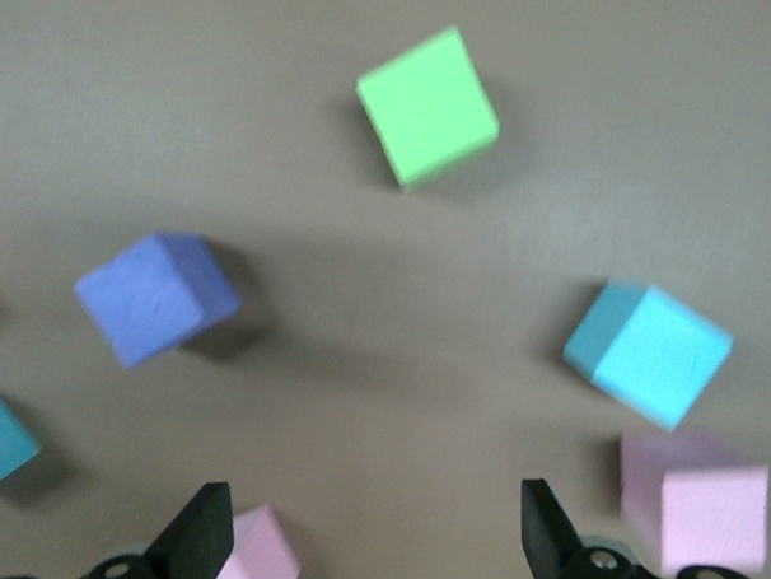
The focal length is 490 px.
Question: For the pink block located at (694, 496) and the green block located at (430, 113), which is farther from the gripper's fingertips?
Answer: the pink block

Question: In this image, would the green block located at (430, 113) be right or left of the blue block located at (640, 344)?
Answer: left

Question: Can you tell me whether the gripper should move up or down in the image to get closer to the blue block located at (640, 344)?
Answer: up

